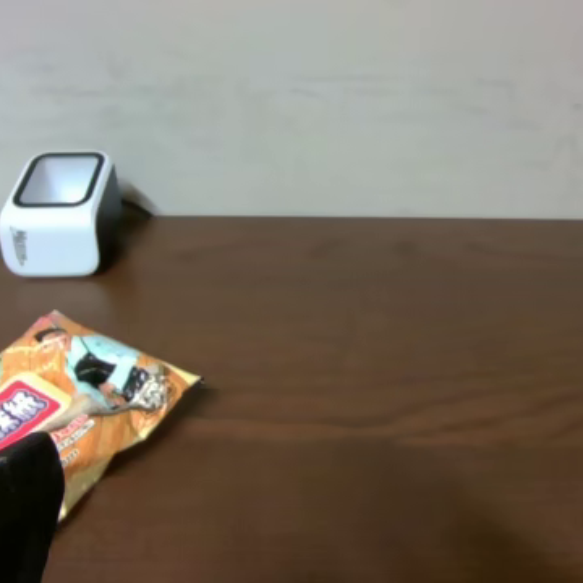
Operator: To push the white barcode scanner at x=57, y=211 aside, should the gripper travel along the right or left part of the frame?
(1) left
(2) right
Robot: (1) left
Operator: Trimming one side off the image so that the white barcode scanner at x=57, y=211 is cut out, which side goes, the right or left?
(1) right
(2) left
Robot: (2) left
